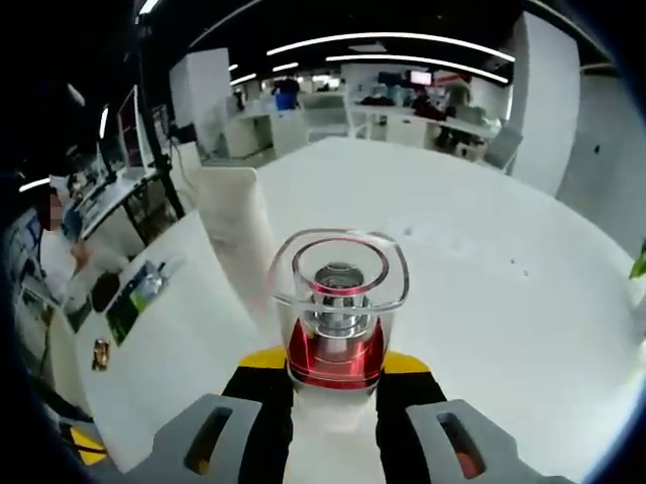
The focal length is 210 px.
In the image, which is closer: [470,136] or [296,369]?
[296,369]

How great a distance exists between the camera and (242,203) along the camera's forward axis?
3.39 inches

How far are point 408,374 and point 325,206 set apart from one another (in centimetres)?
35.7

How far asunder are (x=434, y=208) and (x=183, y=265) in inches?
18.92

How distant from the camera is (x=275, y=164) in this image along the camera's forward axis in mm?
605

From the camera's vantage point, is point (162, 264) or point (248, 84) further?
point (248, 84)

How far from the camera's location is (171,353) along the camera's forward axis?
0.19 metres

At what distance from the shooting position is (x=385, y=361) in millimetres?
89

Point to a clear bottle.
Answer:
(337, 313)

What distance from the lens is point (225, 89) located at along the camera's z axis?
255.0cm

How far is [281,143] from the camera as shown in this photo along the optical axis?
2432 millimetres

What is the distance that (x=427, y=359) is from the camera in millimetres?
187

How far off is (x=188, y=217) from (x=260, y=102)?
110.82 inches

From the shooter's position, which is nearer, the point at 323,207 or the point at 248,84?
the point at 323,207

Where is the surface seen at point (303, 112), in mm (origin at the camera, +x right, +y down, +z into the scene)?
(-289, -1230, 1568)

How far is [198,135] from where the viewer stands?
2.73 m

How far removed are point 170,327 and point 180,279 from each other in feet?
0.29

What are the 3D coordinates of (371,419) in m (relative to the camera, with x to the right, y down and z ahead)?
(0.032, 0.150, 0.147)
